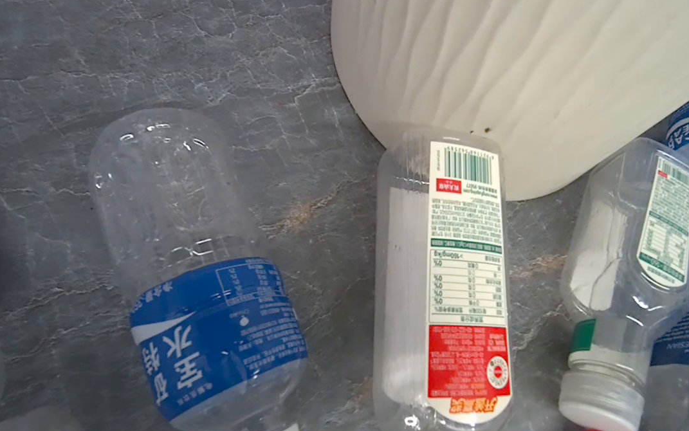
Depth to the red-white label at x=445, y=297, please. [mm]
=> 186 millimeters
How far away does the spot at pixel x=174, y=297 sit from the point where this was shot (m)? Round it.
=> 0.17 meters
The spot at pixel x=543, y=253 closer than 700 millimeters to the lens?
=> Yes
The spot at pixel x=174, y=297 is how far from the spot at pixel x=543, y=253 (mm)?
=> 223 millimeters
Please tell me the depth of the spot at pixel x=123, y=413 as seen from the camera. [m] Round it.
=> 0.21 meters
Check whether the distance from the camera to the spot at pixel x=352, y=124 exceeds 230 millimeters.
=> Yes
